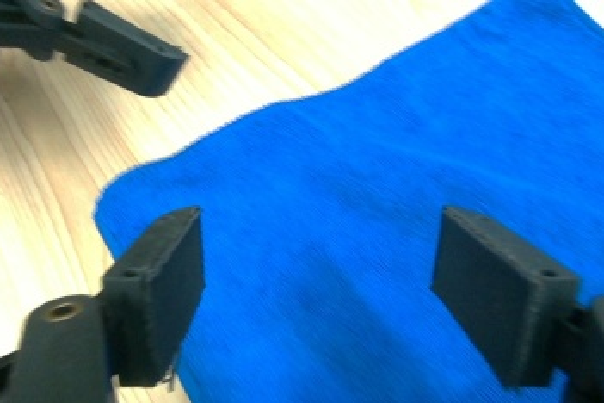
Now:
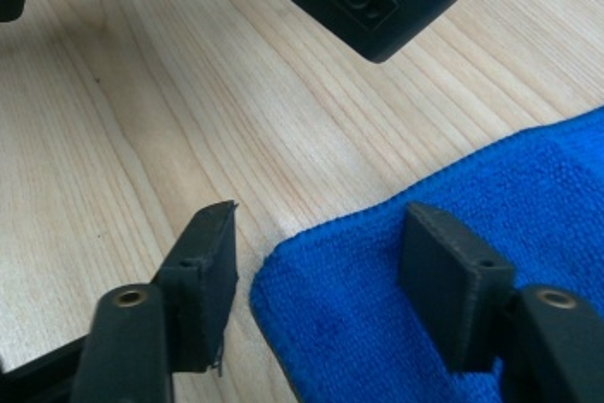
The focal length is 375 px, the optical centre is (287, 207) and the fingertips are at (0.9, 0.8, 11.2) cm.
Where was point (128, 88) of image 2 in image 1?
[27, 103]
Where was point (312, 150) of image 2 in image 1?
[147, 130]
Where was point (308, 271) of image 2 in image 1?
[130, 197]
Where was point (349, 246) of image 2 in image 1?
[158, 180]
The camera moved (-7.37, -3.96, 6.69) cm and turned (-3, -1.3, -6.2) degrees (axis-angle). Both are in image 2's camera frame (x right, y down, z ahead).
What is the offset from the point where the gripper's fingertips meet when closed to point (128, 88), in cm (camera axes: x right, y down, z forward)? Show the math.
Match in image 1: (27, 103)
Lens distortion: small
Corrected for the turn = (27, 103) rotated by (3, 1.3, 6.2) degrees = (49, 56)
Parallax in x = 49 - 128 = -79 px
Pixels from centre = 49 - 287 = -238 px
Depth = (focal length * move right - pixels from centre * move ahead) / parallax = (375 * (-7.37) - (-238) * 6.69) / (-79) = (-2763.75 - (-1592.22)) / (-79) = -1171.53 / (-79) = 14.8 cm
Right of the camera = (x - centre x) * depth / focal length = (128 - 287) * 14.8 / 375 = -6.3 cm
Down from the camera = (y - centre y) * depth / focal length = (88 - 207) * 14.8 / 375 = -4.7 cm
Offset = (right, down, depth) - fingertips = (-6.3, -4.7, 14.8) - (0.9, 0.8, 11.2) = (-7.2, -5.5, 3.6) cm
Between the fingers? no
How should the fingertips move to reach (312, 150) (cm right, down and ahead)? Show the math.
Match in image 1: (147, 130)
Lens distortion: small
Corrected for the turn = (147, 130) rotated by (3, 1.3, 6.2) degrees = (165, 96)
Parallax in x = 165 - 312 = -147 px
Pixels from centre = 165 - 287 = -122 px
Depth = (focal length * move right - pixels from centre * move ahead) / parallax = (375 * (-7.37) - (-122) * 6.69) / (-147) = (-2763.75 - (-816.18)) / (-147) = -1947.57 / (-147) = 13.2 cm
Right of the camera = (x - centre x) * depth / focal length = (312 - 287) * 13.2 / 375 = 0.9 cm
Down from the camera = (y - centre y) * depth / focal length = (150 - 207) * 13.2 / 375 = -2.0 cm
Offset = (right, down, depth) - fingertips = (0.9, -2.0, 13.2) - (0.9, 0.8, 11.2) = (0.0, -2.8, 2.0) cm
Between the fingers? no
